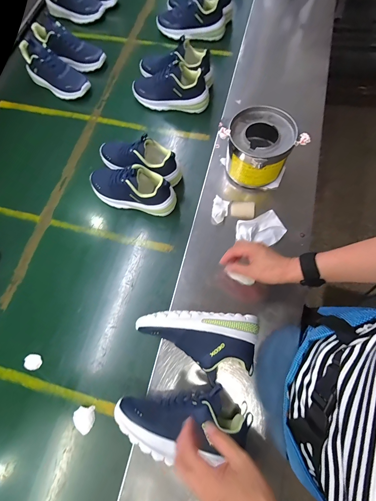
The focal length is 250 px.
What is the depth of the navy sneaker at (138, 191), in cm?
58.6
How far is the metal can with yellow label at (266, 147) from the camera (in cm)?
58.0
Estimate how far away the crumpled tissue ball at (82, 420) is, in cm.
48.4
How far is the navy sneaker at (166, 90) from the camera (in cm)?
68.9
